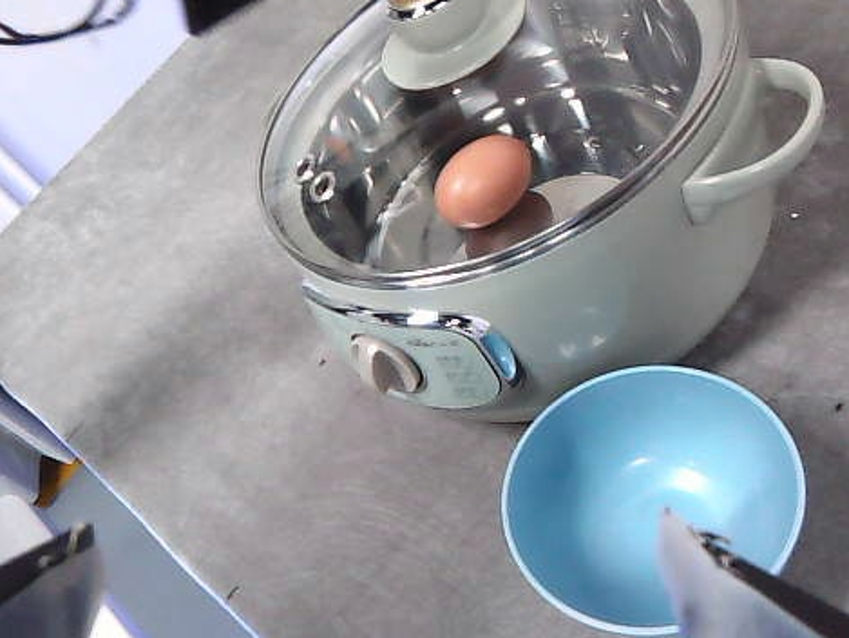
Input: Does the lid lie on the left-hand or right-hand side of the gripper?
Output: right
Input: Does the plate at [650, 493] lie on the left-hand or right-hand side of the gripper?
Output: right
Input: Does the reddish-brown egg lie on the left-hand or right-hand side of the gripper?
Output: right
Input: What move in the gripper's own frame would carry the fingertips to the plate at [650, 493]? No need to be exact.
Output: You'd move 12 cm right, 11 cm down and 22 cm forward.
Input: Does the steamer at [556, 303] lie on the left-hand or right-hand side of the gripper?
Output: right
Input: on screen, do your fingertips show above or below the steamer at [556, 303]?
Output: The fingertips appear below the steamer at [556, 303] in the picture.
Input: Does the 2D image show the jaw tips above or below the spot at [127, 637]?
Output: In the 2D image, the jaw tips are above the spot at [127, 637].
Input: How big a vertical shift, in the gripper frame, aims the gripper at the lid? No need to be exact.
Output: Offset is 5 cm up.
